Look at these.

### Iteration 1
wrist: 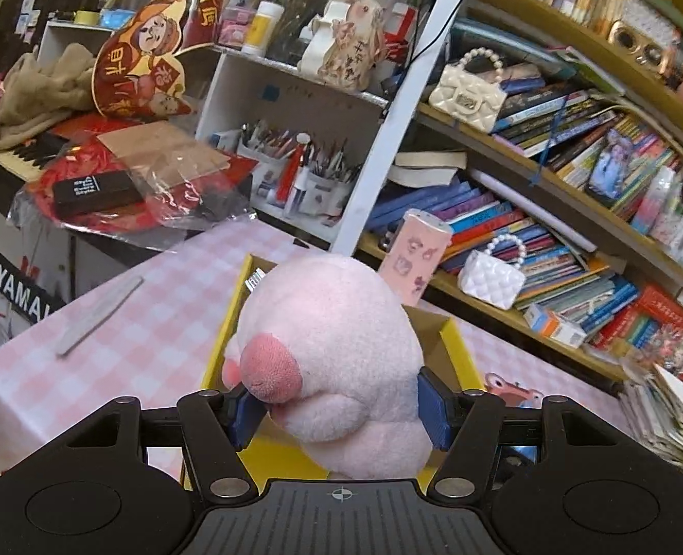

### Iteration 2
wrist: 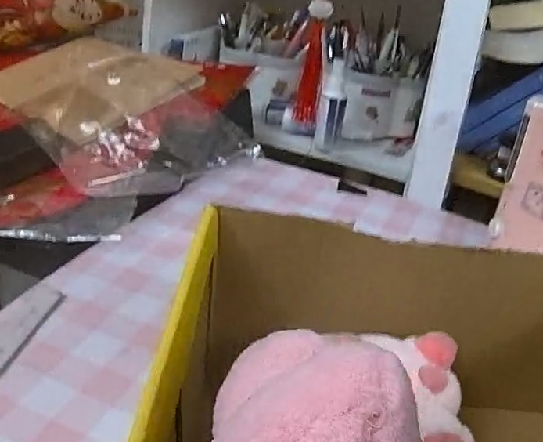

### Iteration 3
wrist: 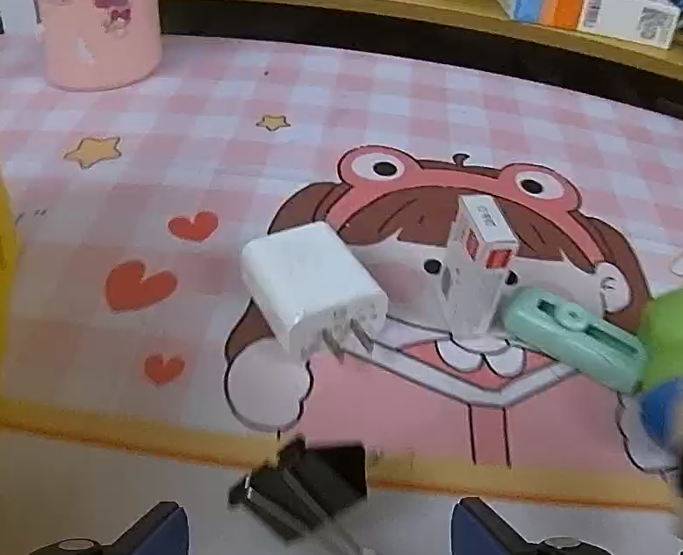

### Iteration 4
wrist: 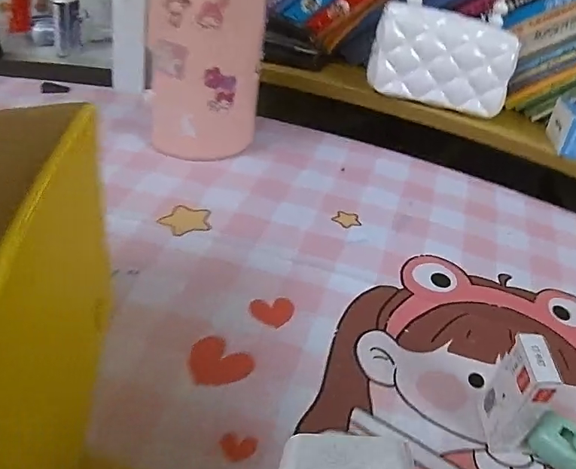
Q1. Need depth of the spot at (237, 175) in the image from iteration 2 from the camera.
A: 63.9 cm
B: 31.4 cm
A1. A

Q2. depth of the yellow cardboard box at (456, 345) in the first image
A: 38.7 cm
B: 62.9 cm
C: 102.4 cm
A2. A

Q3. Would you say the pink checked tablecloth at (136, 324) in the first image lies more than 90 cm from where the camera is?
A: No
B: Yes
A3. A

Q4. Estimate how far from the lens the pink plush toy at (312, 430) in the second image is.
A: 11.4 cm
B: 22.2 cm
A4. A

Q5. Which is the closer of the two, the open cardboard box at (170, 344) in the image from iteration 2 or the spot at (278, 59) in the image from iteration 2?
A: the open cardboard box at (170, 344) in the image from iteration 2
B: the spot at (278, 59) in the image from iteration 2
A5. A

